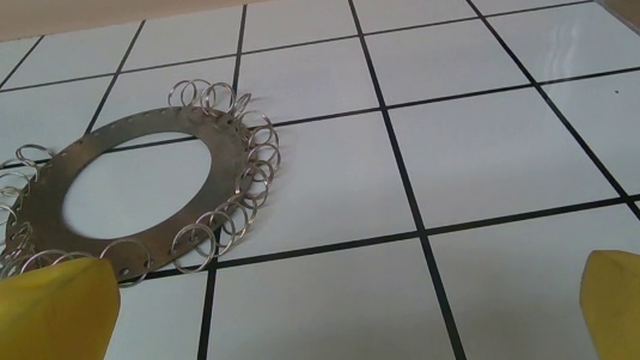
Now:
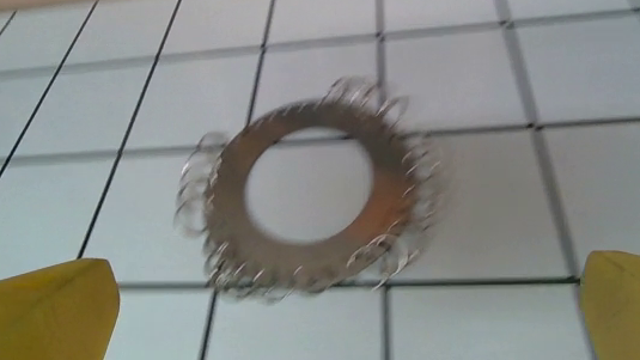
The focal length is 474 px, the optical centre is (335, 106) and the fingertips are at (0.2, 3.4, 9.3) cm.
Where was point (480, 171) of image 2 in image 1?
[323, 150]
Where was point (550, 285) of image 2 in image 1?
[395, 242]
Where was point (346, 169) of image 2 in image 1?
[183, 165]
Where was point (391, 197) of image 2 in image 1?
[226, 184]
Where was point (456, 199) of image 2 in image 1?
[296, 178]
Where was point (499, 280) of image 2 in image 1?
[337, 245]
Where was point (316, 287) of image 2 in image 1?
[127, 277]
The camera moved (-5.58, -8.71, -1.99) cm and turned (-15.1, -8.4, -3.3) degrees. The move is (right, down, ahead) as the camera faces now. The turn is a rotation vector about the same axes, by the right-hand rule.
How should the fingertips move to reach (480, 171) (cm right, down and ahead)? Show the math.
In image 1: (323, 150)
Lens distortion: small
With the camera's turn undone = (323, 150) rotated by (15.1, 8.4, 3.3) degrees = (394, 25)
Parallax in y = 25 − 171 = -146 px
Pixels from centre = 25 − 106 = -81 px
Depth = (focal length × move down − pixels from centre × move ahead) ÷ parallax = (474 × (-8.71) − (-81) × (-1.99)) ÷ (-146) = (-4128.54 − 161.19) ÷ (-146) = -4289.73 ÷ (-146) = 29.4 cm
Right of the camera = (x − centre x) × depth ÷ focal length = (480 − 335) × 29.4 ÷ 474 = 9.0 cm
Down from the camera = (y − centre y) × depth ÷ focal length = (171 − 106) × 29.4 ÷ 474 = 4.0 cm
Offset = (right, down, depth) − fingertips = (9.0, 4.0, 29.4) − (0.2, 3.4, 9.3) = (8.8, 0.6, 20.1) cm
Between the fingers? no
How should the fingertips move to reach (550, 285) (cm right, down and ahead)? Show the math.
In image 1: (395, 242)
Lens distortion: small
With the camera's turn undone = (395, 242) rotated by (15.1, 8.4, 3.3) degrees = (459, 120)
Parallax in y = 120 − 285 = -165 px
Pixels from centre = 120 − 106 = 14 px
Depth = (focal length × move down − pixels from centre × move ahead) ÷ parallax = (474 × (-8.71) − 14 × (-1.99)) ÷ (-165) = (-4128.54 − (-27.86)) ÷ (-165) = -4100.68 ÷ (-165) = 24.9 cm
Right of the camera ≈ 11.4 cm
Down from the camera ≈ 9.4 cm
Offset = (right, down, depth) − fingertips = (11.4, 9.4, 24.9) − (0.2, 3.4, 9.3) = (11.2, 6.0, 15.6) cm
Between the fingers? no
